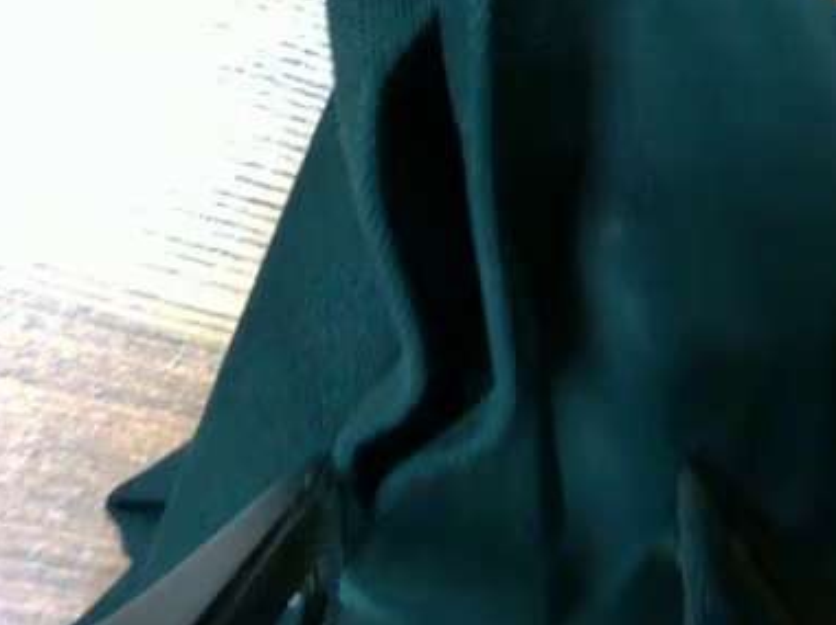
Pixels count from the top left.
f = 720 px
### Q: lateral offset of the cloth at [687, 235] from the end effector's fingertips. (in m)
Right by 0.033 m.

### From this vantage point, how far off is the cloth, in m?
0.133 m.

### In the robot's wrist image, does the tool tip move up or down to aim at the cloth?
Up.

